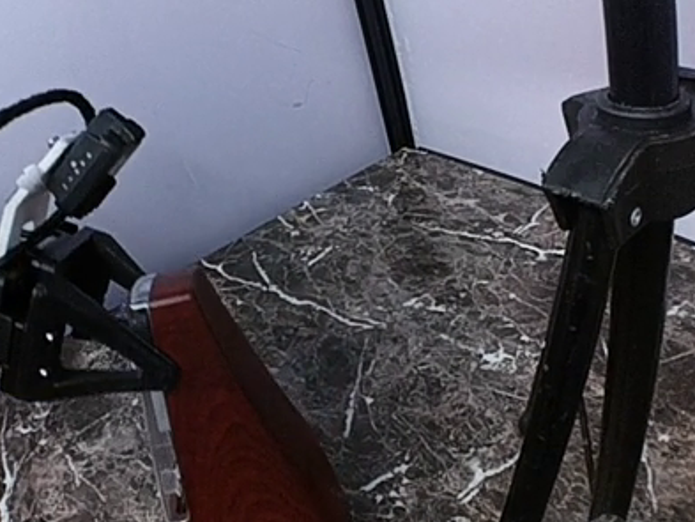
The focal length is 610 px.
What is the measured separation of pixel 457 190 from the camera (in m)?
0.747

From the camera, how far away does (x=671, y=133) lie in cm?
13.3

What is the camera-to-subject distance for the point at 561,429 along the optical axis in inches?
6.31

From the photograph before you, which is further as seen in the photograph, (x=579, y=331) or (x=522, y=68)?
(x=522, y=68)

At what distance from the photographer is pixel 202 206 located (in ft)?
2.586

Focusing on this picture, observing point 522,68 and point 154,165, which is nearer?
point 522,68

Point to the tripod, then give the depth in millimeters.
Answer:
(619,358), 183 millimeters

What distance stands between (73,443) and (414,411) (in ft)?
1.055

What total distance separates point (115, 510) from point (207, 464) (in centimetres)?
19.9

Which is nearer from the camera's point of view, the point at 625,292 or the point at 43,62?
the point at 625,292

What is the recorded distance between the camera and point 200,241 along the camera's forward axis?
2.640 feet

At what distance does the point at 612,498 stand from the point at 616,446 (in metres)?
0.027

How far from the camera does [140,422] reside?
0.526m

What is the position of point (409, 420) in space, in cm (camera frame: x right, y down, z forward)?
(5.0, 12.6, 46.8)

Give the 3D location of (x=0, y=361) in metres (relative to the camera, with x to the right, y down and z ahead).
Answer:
(-0.171, 0.051, 0.263)

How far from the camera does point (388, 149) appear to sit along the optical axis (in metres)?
0.946

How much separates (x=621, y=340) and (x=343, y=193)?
65.1 centimetres

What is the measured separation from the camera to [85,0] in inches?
23.98
